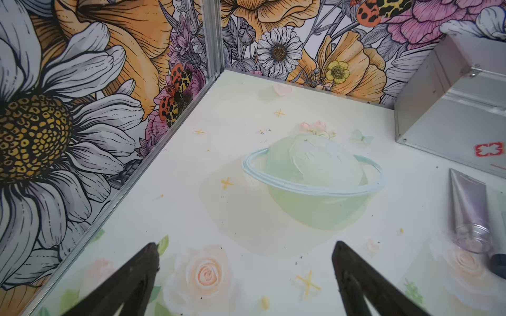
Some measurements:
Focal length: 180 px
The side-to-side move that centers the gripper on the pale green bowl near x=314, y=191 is 11.7 cm right.
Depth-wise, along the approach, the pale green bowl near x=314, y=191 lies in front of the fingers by 19.2 cm.
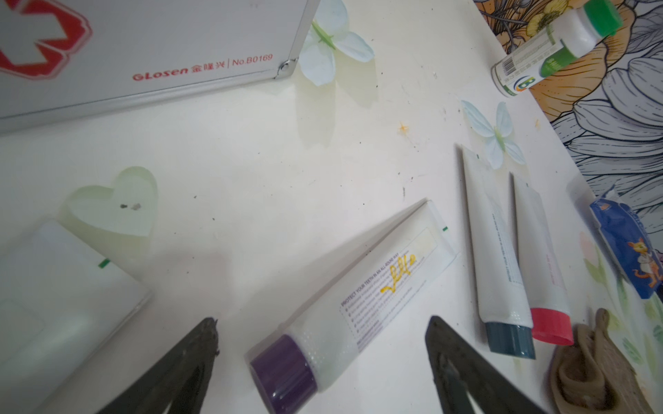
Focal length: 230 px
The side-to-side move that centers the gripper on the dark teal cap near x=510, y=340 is 13.2 cm right.
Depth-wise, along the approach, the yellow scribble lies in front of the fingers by 5.3 cm.
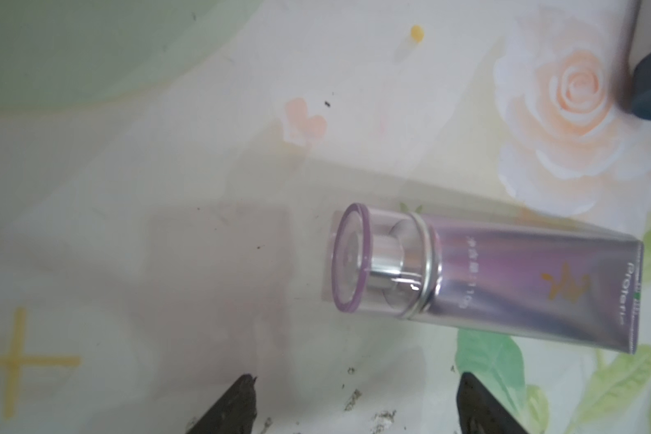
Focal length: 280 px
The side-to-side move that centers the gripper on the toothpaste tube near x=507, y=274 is 5.1 cm right.
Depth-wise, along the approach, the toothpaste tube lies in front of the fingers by 1.8 cm.
